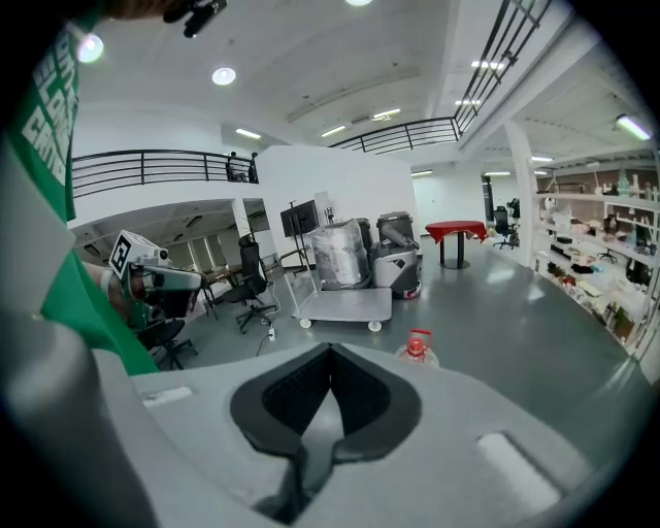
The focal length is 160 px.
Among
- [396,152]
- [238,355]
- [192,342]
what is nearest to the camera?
[238,355]

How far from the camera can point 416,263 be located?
170.0 centimetres

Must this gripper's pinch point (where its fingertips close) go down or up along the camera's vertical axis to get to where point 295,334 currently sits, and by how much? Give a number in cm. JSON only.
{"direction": "down", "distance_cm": 70.4}

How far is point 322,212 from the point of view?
3326 mm

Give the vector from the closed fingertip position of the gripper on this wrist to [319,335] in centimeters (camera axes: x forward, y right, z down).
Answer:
(144.3, -9.1, 66.6)

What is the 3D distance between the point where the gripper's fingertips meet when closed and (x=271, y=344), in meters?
1.741

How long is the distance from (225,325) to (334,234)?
217.1 cm

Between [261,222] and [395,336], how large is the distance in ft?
23.169

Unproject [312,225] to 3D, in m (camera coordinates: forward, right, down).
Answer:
(3.461, -0.354, -0.944)

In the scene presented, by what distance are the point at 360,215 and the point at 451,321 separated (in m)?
2.674

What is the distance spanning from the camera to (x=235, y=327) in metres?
2.018

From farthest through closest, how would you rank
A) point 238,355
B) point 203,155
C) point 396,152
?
point 396,152 > point 203,155 > point 238,355

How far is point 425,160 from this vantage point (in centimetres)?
344.5

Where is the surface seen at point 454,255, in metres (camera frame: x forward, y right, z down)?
(2.773, 2.656, -0.246)

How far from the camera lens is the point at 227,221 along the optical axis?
245.88 inches

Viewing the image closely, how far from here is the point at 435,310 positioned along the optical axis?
1.455 meters

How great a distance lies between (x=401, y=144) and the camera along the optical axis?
3.661m

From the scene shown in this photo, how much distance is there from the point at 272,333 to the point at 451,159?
5711 mm

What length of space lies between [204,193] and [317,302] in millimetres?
3535

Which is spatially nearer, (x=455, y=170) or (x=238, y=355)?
(x=238, y=355)

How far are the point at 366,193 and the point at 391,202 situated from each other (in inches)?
21.81

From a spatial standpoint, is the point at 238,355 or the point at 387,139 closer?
the point at 238,355

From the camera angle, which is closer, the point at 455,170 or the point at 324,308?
the point at 324,308

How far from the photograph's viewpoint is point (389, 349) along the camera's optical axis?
1.175m

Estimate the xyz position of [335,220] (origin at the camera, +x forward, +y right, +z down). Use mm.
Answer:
(2209, 103, -679)

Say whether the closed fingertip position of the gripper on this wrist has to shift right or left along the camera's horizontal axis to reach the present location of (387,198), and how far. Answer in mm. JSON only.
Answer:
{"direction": "right", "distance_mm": 1205}

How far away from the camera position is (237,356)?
4.623ft
